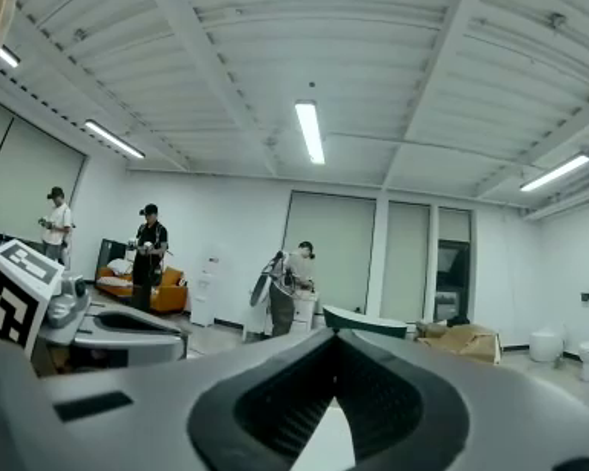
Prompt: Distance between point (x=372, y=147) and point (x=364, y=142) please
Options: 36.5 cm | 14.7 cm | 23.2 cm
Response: 14.7 cm

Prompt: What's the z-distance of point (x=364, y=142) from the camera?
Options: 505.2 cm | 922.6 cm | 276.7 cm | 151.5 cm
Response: 276.7 cm

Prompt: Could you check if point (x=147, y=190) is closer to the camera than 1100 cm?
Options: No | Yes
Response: Yes

